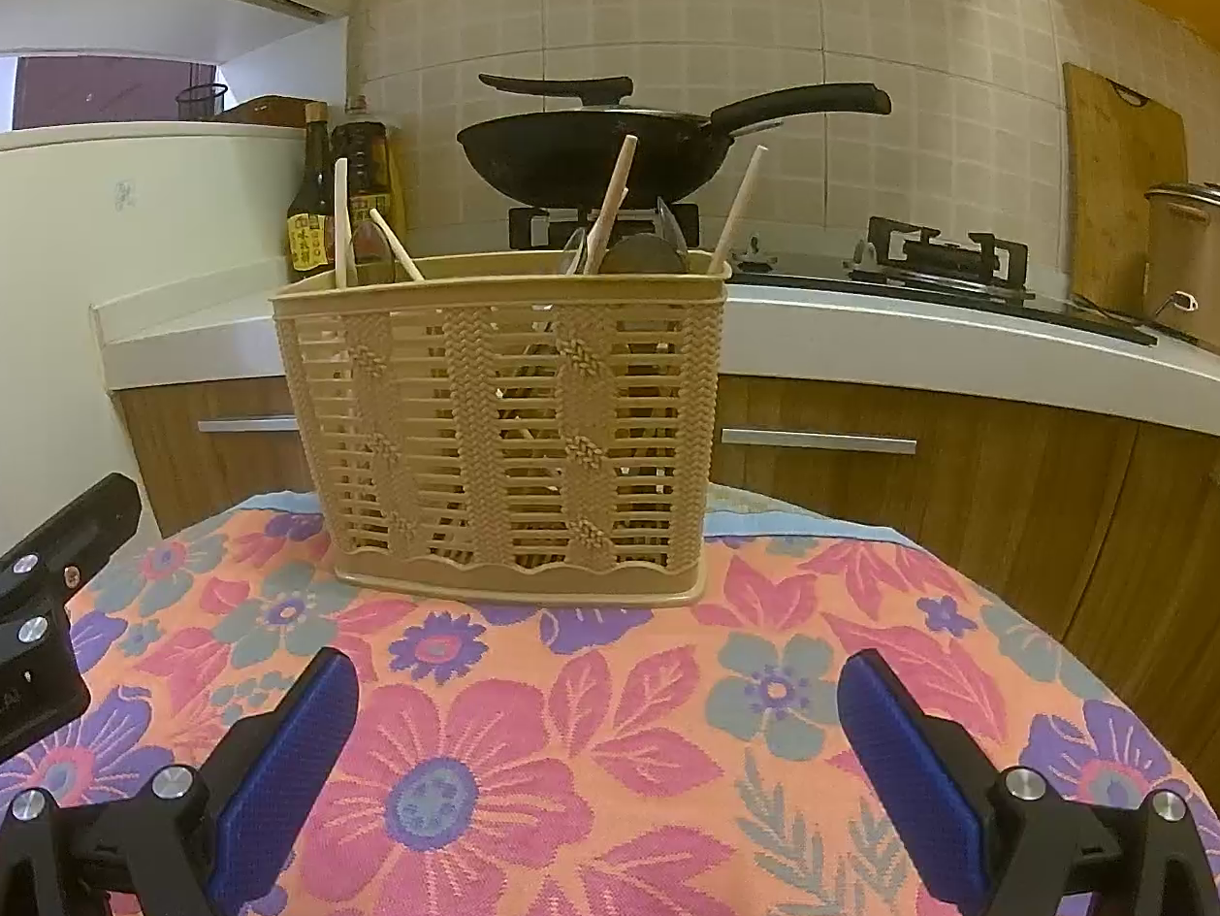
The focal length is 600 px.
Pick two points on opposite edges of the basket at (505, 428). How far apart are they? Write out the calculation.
Physical size ~ 16.2 cm
Edge pixels: (497, 600), (499, 254)
Size in pixels = sqrt((499 - 497)**2 + (600 - 254)**2) = 346 px
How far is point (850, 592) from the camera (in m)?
0.27
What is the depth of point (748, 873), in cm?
14.9
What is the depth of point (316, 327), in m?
0.21
